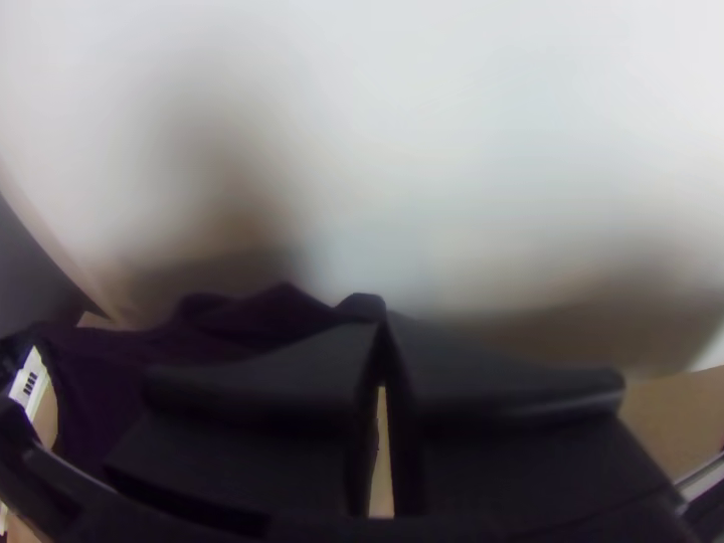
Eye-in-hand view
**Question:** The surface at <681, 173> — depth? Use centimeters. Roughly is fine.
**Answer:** 17 centimeters

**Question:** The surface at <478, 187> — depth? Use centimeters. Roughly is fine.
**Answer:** 24 centimeters

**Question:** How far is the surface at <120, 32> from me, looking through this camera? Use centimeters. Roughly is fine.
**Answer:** 18 centimeters

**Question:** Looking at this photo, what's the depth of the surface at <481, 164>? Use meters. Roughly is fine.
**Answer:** 0.22 meters

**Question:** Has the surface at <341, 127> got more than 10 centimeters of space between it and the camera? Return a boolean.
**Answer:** true

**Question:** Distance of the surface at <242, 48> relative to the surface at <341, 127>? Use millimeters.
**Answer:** 92 millimeters

